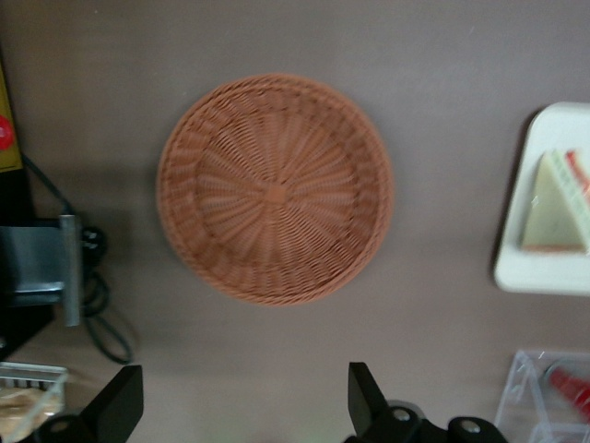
Can you tell how far point (535, 122) is from the camera? Use a full sentence.
The depth of point (535, 122) is 471 millimetres.
distance from camera to point (497, 364)? Use a full sentence.
From the lens, point (497, 364) is about 577 millimetres away.
Please report the distance between the lens and point (520, 386). Use a full sentence.
Point (520, 386) is at a depth of 588 millimetres.
Give the 3D distance separating point (497, 364) and point (520, 386). Use a full sentence.
Measured in 3D, the distance from point (497, 364) to point (520, 386) is 62 millimetres.
Report the depth value at point (262, 422). Use a full sentence.
Point (262, 422) is at a depth of 605 millimetres.
Give me the depth of point (412, 319). Use a full sentence.
Measured from the camera, point (412, 319) is 553 millimetres away.
I need to know which of point (310, 359) and point (220, 138) is farther from the camera. Use a full sentence.
Of point (310, 359) and point (220, 138), the more distant from the viewpoint is point (310, 359).
Any idea how far point (310, 359) is from point (262, 422)? Use a full sentence.
Measured point to point, point (310, 359) and point (262, 422) are 148 millimetres apart.
